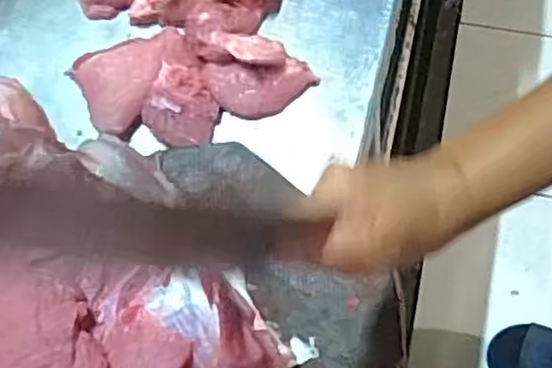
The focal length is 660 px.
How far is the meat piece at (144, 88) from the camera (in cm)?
70.3
